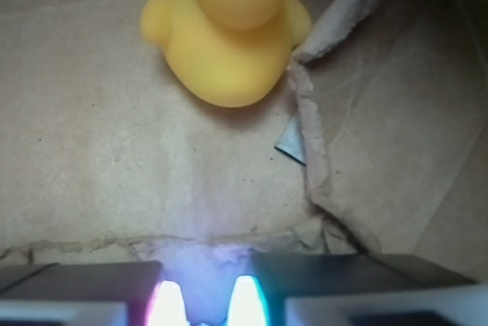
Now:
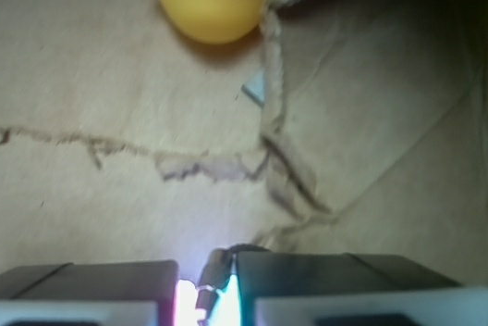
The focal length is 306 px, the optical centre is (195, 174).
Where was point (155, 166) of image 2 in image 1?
[206, 256]
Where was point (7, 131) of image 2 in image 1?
[30, 250]
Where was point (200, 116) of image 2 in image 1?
[238, 188]
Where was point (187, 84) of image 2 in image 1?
[216, 154]
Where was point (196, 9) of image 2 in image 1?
[219, 78]
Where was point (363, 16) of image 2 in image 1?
[383, 44]
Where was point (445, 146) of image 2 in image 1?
[483, 169]
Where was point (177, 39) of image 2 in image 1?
[193, 103]
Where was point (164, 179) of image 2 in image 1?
[219, 268]
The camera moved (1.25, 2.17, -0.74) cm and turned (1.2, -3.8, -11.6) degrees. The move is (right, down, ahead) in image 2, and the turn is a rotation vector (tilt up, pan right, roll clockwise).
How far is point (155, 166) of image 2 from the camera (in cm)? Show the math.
Match in image 1: (206, 256)
Lens distortion: small
Corrected for the turn = (206, 256) rotated by (-1.2, 3.8, 11.6) degrees = (209, 266)
Shift in y = 266 - 166 = 100 px
Pixels from centre = 266 - 174 = 92 px
Depth = (focal length * move down - pixels from centre * move ahead) / shift = (306 * 2.17 - 92 * (-0.74)) / 100 = (664.02 - (-68.08)) / 100 = 732.1 / 100 = 7.3 cm
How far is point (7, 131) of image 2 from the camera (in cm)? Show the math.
Match in image 1: (30, 250)
Lens distortion: too large to triangulate
Depth by eye: about 7.5 cm
